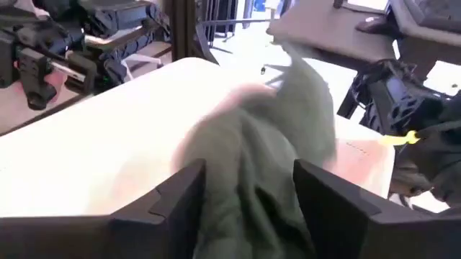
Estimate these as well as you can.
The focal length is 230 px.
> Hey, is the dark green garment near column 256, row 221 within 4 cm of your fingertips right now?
yep
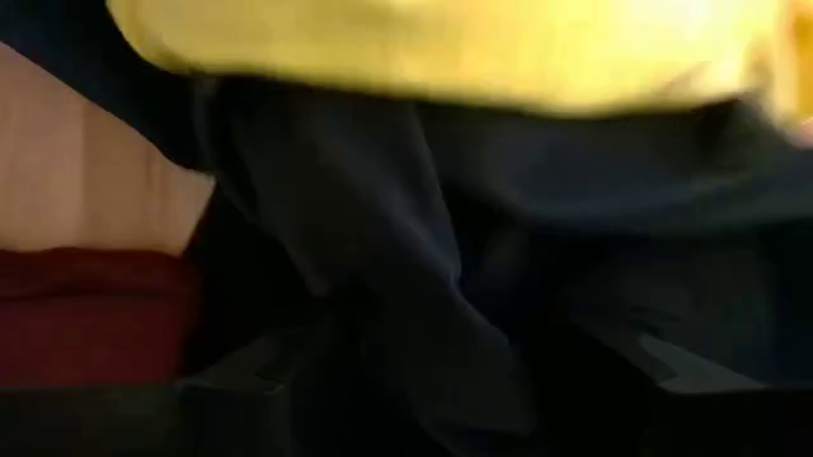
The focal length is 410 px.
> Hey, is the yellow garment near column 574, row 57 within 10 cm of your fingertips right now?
yep
